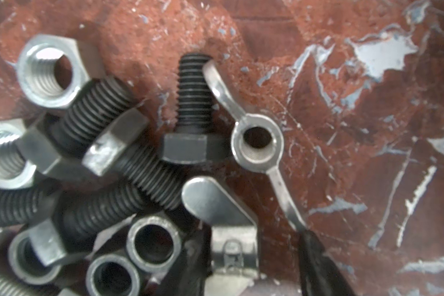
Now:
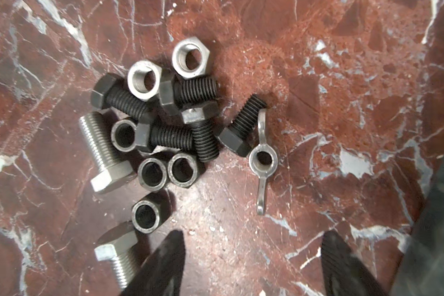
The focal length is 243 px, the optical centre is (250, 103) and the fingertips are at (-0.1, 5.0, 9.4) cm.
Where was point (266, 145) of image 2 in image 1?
[247, 116]
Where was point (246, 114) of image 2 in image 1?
[188, 92]
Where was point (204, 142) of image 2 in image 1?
[154, 179]
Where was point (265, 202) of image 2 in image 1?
[297, 197]
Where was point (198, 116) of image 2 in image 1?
[112, 148]
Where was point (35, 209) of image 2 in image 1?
out of view
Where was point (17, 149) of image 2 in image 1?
out of view
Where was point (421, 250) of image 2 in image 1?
out of view
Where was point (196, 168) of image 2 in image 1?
[173, 227]
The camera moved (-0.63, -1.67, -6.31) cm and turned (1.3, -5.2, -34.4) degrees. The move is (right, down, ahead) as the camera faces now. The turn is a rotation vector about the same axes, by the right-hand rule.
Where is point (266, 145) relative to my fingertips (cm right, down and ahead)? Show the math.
In image 1: (247, 116)
Lens distortion: small, but non-square pixels can throw off triangulation
Depth by eye ≈ 14.1 cm
Right of the camera = (x − centre x) × depth / focal length = (266 − 250) × 14.1 / 243 = 0.9 cm
Down from the camera = (y − centre y) × depth / focal length = (145 − 103) × 14.1 / 243 = 2.4 cm
Offset = (right, down, depth) − fingertips = (0.9, 2.4, 14.1) − (-0.1, 5.0, 9.4) = (1.0, -2.6, 4.7) cm
Would the fingertips close on that exact spot? no
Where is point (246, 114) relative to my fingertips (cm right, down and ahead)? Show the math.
In image 1: (188, 92)
Lens distortion: small
Corrected for the turn = (188, 92) rotated by (-1.3, 5.2, 34.4) degrees = (225, 71)
Disparity in y = 71 − 114 = -43 px
Pixels from centre = 71 − 103 = -32 px
Depth = (focal length × move down − pixels from centre × move ahead) / disparity = (243 × (-1.67) − (-32) × (-6.31)) / (-43) = (-405.81 − 201.92) / (-43) = -607.73 / (-43) = 14.1 cm
Right of the camera = (x − centre x) × depth / focal length = (246 − 250) × 14.1 / 243 = -0.2 cm
Down from the camera = (y − centre y) × depth / focal length = (114 − 103) × 14.1 / 243 = 0.6 cm
Offset = (right, down, depth) − fingertips = (-0.2, 0.6, 14.1) − (-0.1, 5.0, 9.4) = (-0.1, -4.4, 4.7) cm
Would the fingertips close on that exact spot? no
